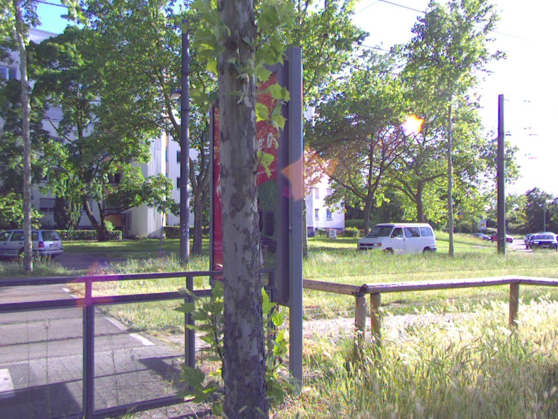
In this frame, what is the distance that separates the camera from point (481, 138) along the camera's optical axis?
3451cm

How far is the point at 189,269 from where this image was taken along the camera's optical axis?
10.1 feet

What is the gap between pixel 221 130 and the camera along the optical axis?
7.67 ft

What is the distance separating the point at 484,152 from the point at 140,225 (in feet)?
96.3

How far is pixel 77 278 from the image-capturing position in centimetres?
1066

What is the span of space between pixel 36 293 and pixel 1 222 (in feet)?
102

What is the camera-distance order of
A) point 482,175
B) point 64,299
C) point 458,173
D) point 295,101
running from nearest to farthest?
point 295,101, point 64,299, point 458,173, point 482,175

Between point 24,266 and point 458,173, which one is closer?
point 24,266

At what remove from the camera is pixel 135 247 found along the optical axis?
27551 mm

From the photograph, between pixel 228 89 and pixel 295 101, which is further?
pixel 295 101

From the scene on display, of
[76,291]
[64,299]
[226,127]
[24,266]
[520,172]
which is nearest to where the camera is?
[226,127]

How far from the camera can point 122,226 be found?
44.7 meters

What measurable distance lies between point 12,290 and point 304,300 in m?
6.31

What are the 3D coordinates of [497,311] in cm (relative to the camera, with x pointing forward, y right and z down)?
(686, 306, 139)

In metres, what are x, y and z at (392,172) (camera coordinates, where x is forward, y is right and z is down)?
(37.39, 8.76, -2.78)

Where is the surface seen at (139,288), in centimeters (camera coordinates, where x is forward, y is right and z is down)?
(956, -301, 164)

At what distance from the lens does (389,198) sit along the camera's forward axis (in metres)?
54.8

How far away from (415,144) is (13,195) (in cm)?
3228

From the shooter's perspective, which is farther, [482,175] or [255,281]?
[482,175]

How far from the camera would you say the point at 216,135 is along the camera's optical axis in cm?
238

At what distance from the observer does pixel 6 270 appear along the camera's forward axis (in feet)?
39.3

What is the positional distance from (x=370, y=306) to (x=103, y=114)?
19.3 m

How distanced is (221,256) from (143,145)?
2888 cm
